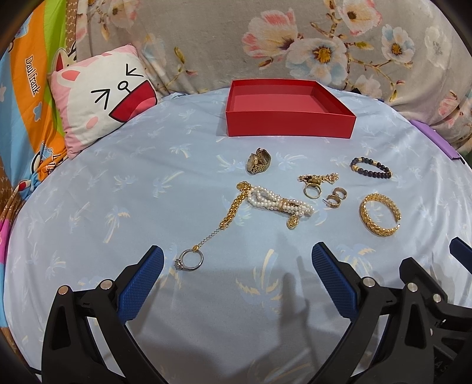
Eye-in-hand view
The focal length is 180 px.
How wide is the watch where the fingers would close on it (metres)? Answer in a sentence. It measures about 0.028 m.
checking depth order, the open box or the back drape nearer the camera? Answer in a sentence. The open box is closer.
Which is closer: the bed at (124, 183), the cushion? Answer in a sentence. The nearer one is the bed.
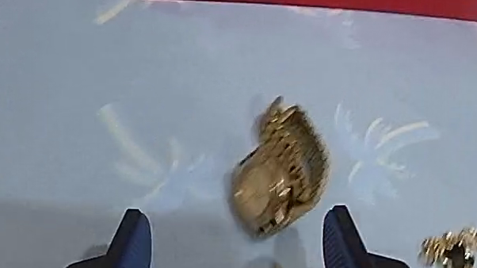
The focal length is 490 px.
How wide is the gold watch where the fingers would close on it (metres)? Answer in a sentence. It measures about 0.029 m.
